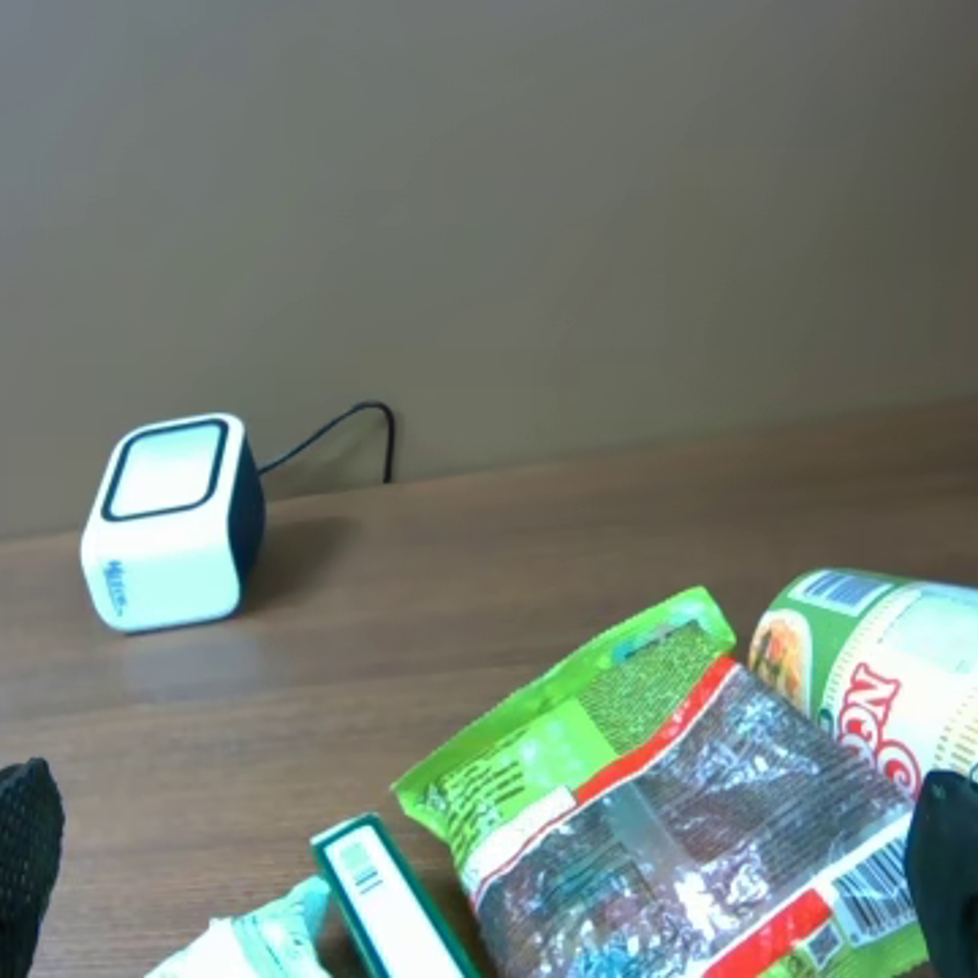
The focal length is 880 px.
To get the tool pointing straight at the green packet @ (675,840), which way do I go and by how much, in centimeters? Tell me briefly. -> 5.5 cm right and 13.1 cm down in the gripper frame.
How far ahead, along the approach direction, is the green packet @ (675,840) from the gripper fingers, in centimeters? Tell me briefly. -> 12.0 cm more.
